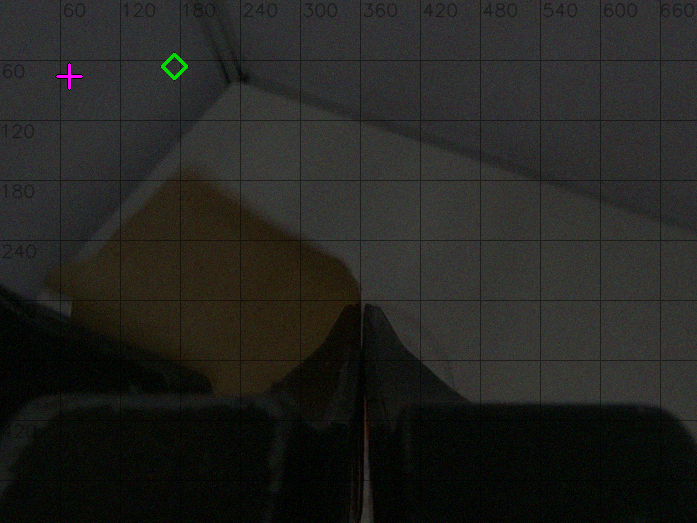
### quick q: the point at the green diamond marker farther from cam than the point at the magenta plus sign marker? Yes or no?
Yes.

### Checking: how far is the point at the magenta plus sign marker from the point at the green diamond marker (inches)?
5.7

